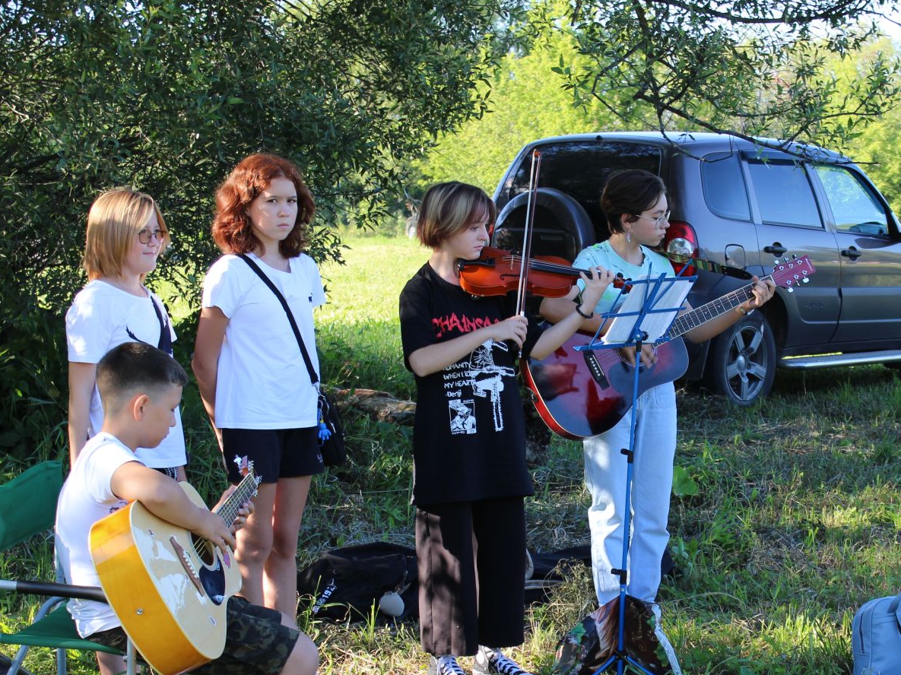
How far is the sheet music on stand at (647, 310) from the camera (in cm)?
443.0
